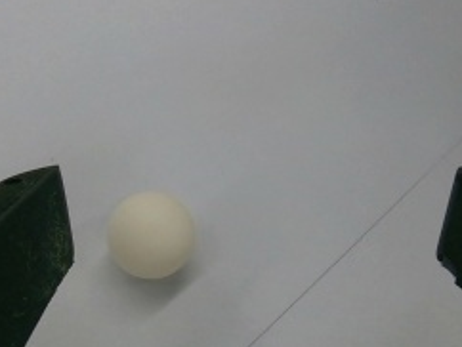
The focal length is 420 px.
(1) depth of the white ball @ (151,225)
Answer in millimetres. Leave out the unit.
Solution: 175
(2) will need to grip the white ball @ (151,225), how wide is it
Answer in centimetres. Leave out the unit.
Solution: 3.6
